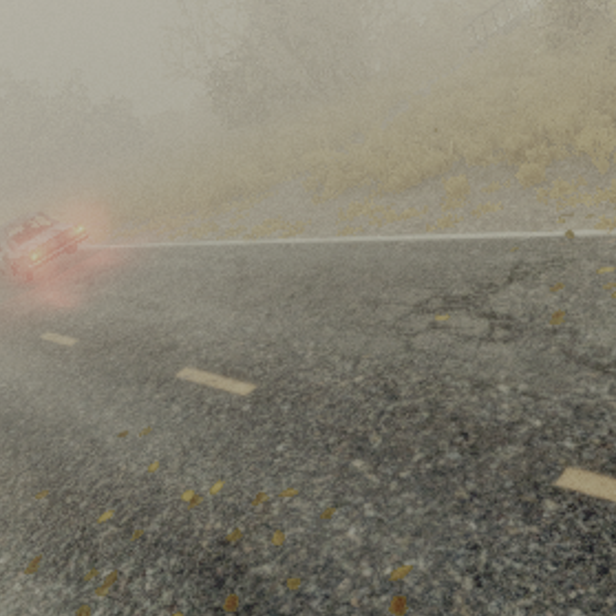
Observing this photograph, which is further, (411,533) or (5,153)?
(5,153)

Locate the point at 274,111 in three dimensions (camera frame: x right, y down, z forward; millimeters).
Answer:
(-1368, -7941, 27619)

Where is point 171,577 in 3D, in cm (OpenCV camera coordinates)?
(-104, 198, 543)

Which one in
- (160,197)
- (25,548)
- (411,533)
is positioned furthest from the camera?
(160,197)

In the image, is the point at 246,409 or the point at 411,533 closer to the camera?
the point at 411,533

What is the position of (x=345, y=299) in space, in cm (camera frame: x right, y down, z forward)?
(44, -14, 868)

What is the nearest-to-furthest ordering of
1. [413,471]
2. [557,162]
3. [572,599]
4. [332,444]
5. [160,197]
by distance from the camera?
[572,599]
[413,471]
[332,444]
[557,162]
[160,197]

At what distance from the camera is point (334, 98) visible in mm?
25030

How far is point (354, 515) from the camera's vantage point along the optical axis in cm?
521

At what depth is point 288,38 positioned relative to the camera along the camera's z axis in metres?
25.7

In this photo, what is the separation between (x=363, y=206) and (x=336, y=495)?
7563 mm

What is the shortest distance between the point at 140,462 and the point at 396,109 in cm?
1614

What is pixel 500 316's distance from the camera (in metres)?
6.89

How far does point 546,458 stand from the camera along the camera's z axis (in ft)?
16.3

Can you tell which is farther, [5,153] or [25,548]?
[5,153]

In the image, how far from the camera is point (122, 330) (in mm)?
10919

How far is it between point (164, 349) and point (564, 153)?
663cm

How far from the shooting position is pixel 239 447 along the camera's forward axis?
21.6 ft

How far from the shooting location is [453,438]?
217 inches

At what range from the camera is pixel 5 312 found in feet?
49.9

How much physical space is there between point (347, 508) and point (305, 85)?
2146cm
